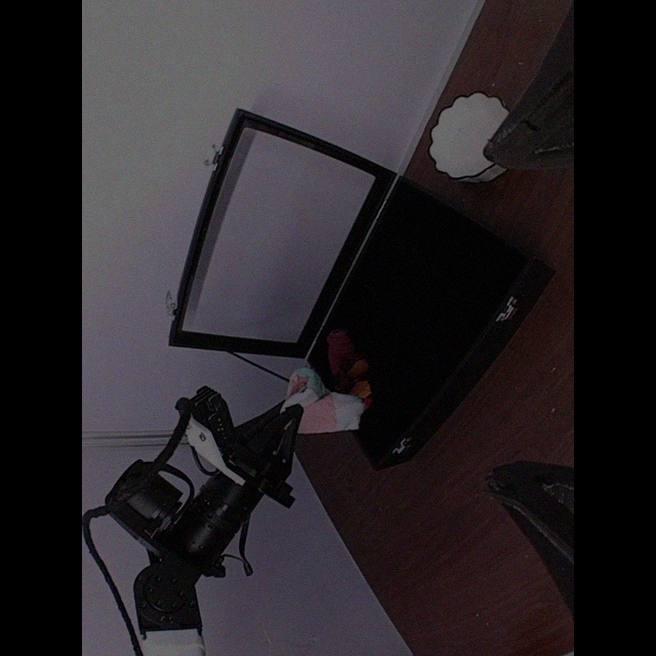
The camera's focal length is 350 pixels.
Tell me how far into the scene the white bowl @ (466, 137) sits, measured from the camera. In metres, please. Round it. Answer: 0.44
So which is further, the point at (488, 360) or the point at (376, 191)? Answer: point at (376, 191)
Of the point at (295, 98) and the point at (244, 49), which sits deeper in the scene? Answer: point at (295, 98)
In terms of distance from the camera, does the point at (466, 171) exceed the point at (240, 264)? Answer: no
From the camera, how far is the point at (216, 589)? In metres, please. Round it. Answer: 0.48
